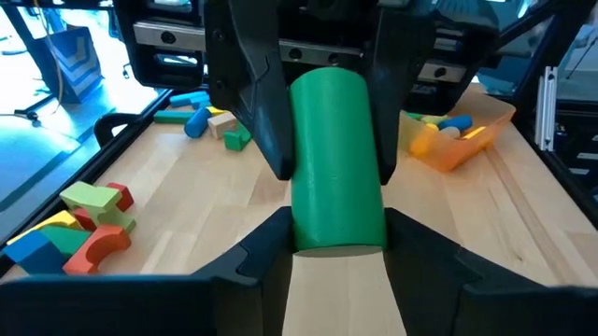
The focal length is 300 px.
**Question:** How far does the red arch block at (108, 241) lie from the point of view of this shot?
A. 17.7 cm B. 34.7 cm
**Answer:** B. 34.7 cm

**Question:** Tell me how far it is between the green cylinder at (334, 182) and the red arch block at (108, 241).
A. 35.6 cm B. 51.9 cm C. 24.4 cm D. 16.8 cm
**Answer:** A. 35.6 cm

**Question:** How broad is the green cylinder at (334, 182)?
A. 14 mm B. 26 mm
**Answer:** B. 26 mm

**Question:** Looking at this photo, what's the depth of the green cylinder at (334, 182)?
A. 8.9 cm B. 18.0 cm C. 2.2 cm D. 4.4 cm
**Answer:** A. 8.9 cm

